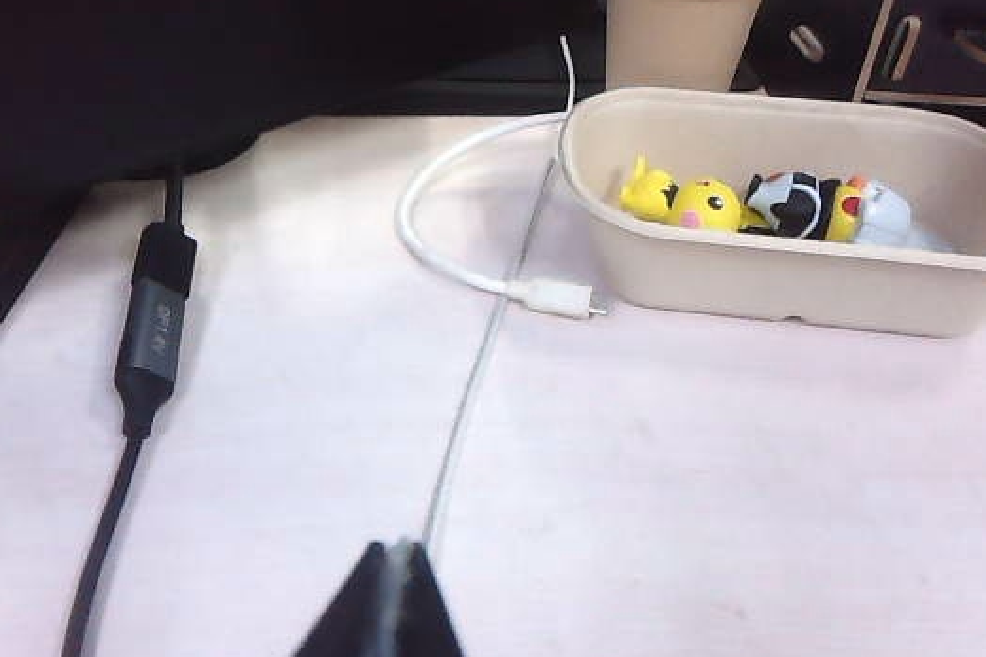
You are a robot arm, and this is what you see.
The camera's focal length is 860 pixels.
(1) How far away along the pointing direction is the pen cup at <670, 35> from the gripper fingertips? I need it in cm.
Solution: 30.5cm.
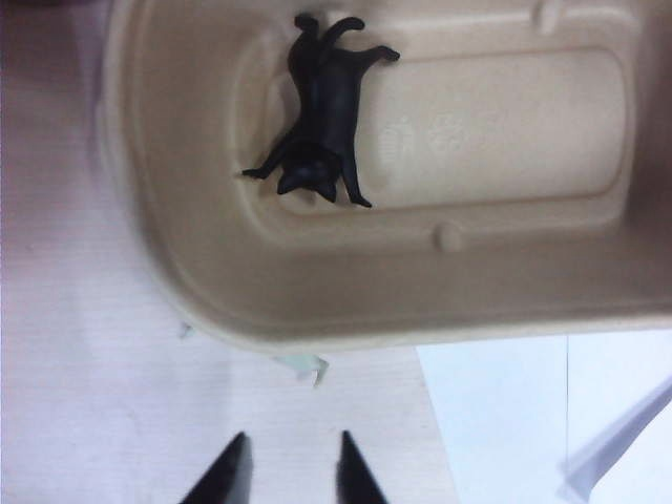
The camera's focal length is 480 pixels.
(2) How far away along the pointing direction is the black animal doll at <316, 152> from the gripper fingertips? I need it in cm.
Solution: 8.6cm.
